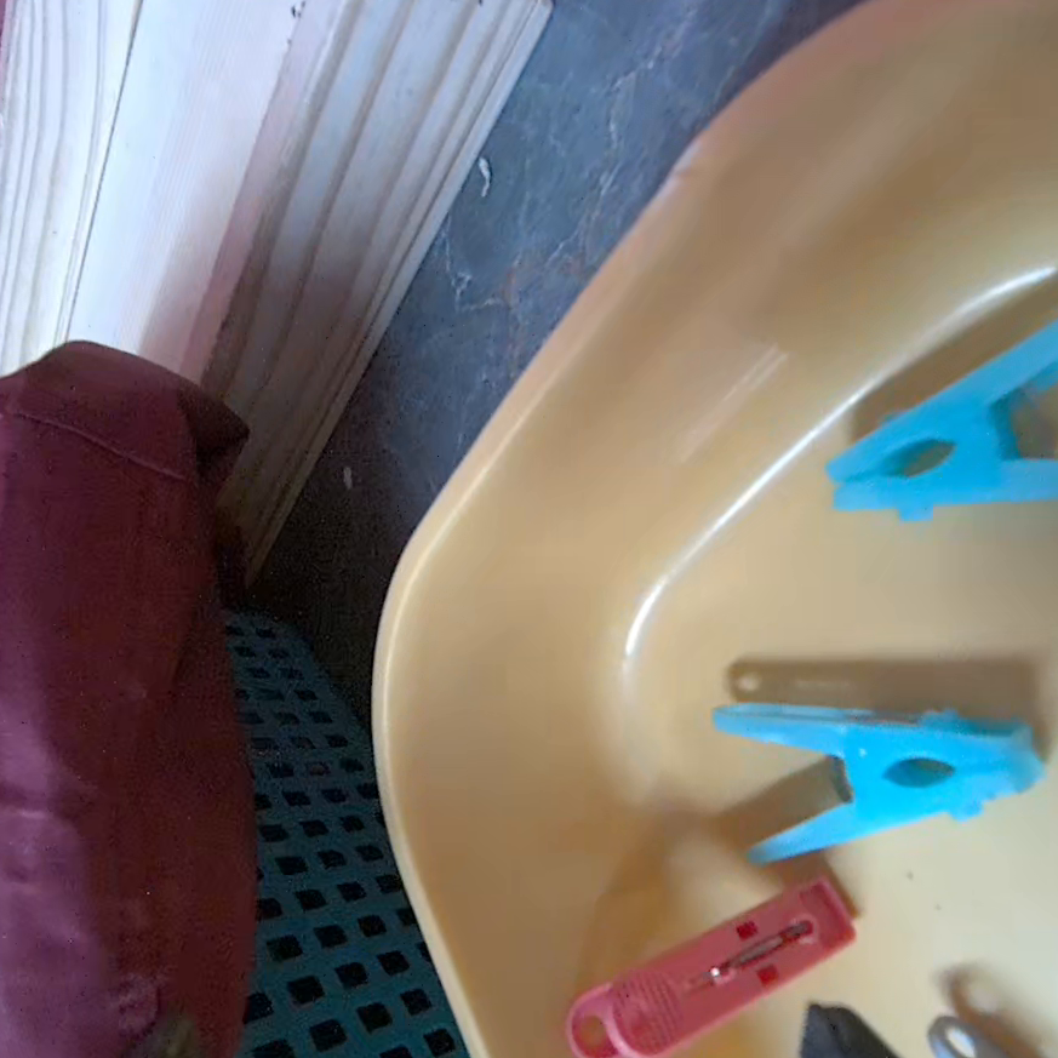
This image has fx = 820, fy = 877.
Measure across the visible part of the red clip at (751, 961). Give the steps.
Physical size ≈ 5.8 cm
Edges: (573, 1051), (850, 912)
Apparent size = √((850 - 573)² + (1051 - 912)²) = 310 px
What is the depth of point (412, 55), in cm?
19.0
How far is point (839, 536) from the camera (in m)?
0.153
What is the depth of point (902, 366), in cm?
14.1
